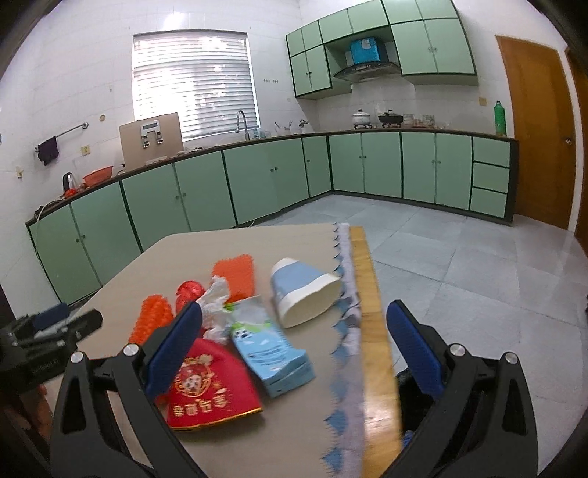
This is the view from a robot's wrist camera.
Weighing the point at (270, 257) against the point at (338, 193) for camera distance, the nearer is the point at (270, 257).
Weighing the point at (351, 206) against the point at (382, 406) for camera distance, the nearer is the point at (382, 406).
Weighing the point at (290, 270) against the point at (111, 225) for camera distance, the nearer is the point at (290, 270).
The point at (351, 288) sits 0.290 m from the camera.
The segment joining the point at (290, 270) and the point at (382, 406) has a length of 0.189 m.
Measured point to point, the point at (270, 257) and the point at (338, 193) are 2.442 m apart.
